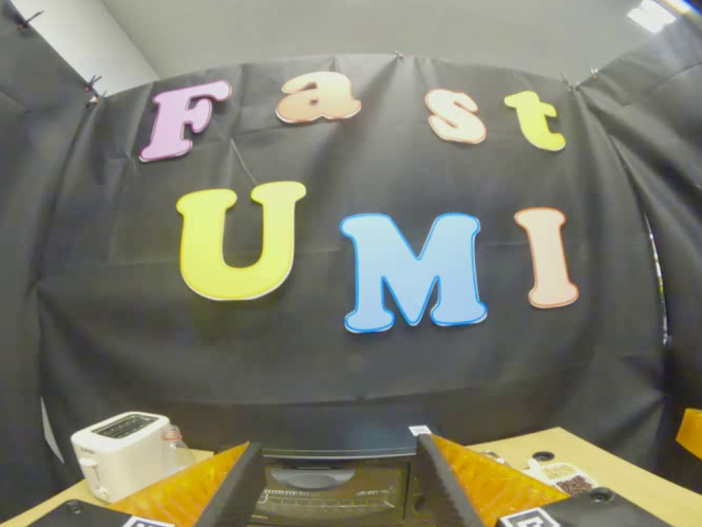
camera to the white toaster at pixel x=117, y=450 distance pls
38.8 cm
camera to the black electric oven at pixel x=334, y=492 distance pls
38.0 cm
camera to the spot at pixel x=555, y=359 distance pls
80.8 cm
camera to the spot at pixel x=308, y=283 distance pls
82.3 cm
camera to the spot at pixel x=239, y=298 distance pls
80.1 cm
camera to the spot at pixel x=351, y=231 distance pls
86.2 cm
